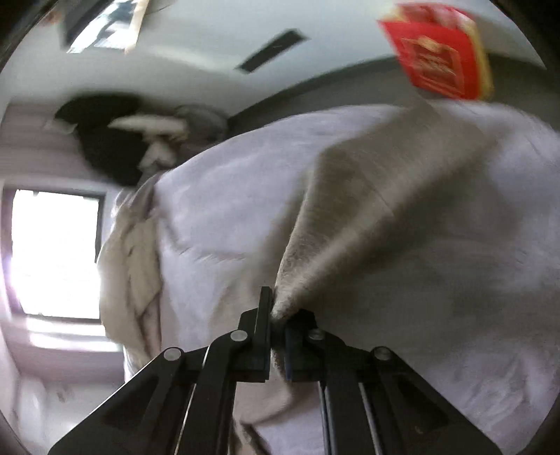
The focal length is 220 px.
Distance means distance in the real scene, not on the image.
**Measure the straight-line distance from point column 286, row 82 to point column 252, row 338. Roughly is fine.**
Roughly 123 centimeters in a straight line.

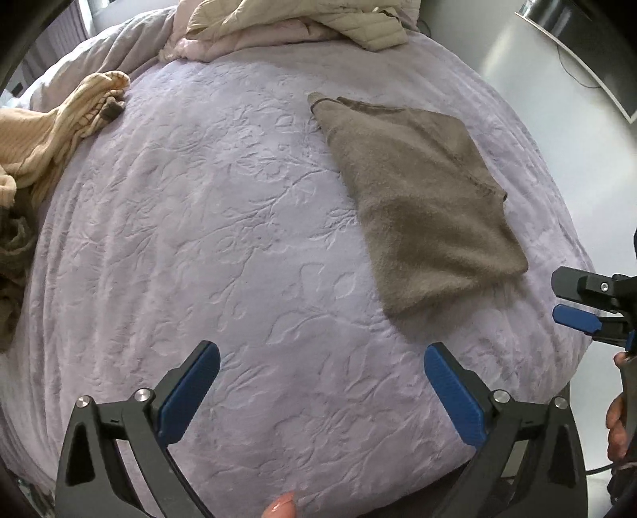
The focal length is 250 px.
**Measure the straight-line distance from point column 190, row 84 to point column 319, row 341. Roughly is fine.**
Roughly 49 centimeters in a straight line.

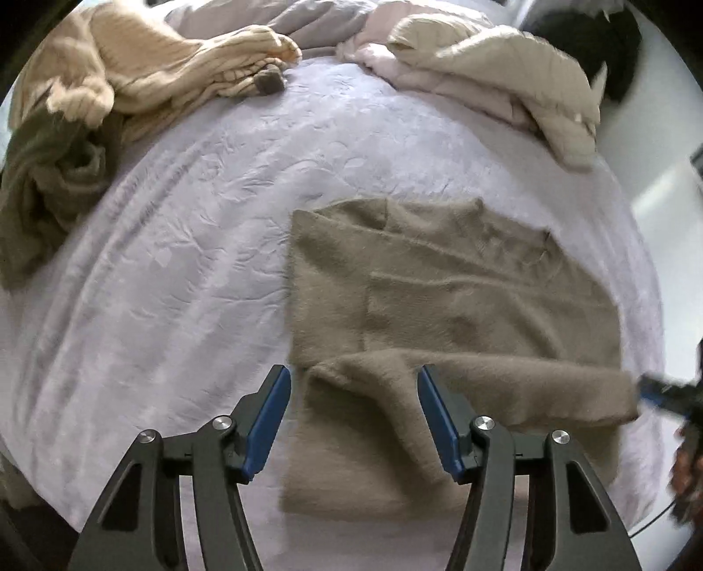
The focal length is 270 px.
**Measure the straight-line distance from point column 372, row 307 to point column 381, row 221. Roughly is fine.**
Roughly 9 centimeters in a straight line.

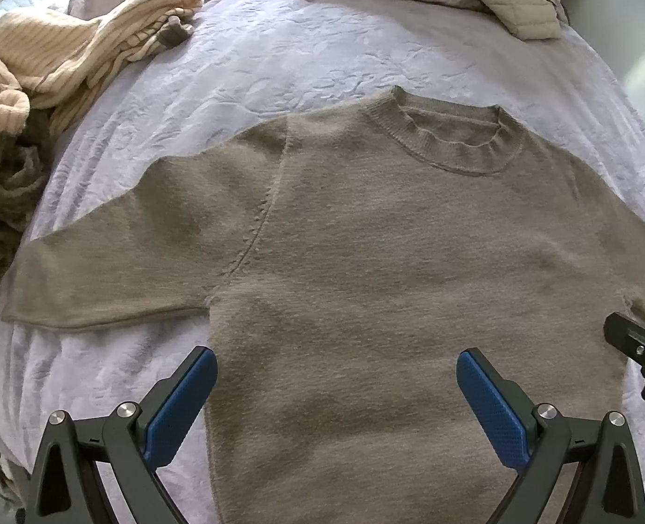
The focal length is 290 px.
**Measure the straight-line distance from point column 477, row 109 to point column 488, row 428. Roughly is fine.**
Roughly 30 centimeters in a straight line.

